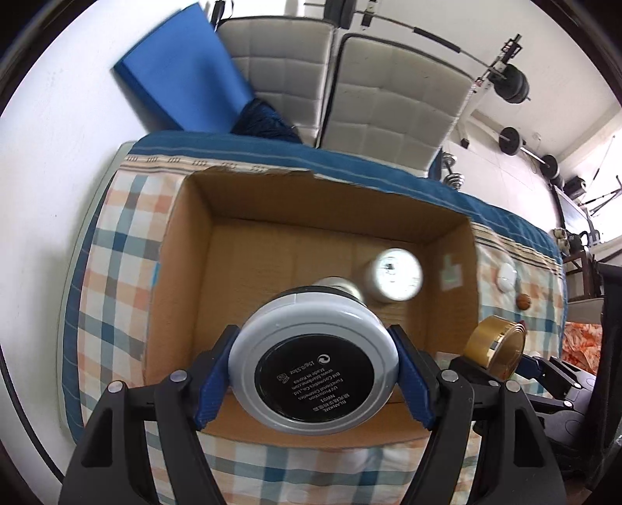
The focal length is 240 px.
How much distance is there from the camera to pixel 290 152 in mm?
367

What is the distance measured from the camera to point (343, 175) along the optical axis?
1.168 ft

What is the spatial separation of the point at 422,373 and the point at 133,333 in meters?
0.365

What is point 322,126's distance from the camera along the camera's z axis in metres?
0.745

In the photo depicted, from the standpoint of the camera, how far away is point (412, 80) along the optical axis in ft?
1.462

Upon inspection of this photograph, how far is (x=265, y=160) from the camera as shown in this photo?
353mm

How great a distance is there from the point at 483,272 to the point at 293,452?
42.4 cm

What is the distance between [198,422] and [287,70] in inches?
31.90

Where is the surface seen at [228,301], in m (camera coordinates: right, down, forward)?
(-0.115, 0.056, 0.301)

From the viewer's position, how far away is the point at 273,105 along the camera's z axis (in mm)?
685

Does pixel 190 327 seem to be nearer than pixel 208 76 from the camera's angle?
Yes

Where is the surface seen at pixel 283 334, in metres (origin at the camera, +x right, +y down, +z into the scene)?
(-0.011, 0.029, 0.087)

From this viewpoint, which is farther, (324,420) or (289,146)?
(289,146)

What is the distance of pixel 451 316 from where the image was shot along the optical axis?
10.66 inches

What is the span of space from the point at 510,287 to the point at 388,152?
1.894 ft

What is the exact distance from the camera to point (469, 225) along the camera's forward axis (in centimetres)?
25.2

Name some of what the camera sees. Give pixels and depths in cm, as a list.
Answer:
- round grey-white compact (314,359): 8.8 cm

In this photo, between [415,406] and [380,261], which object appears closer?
[415,406]
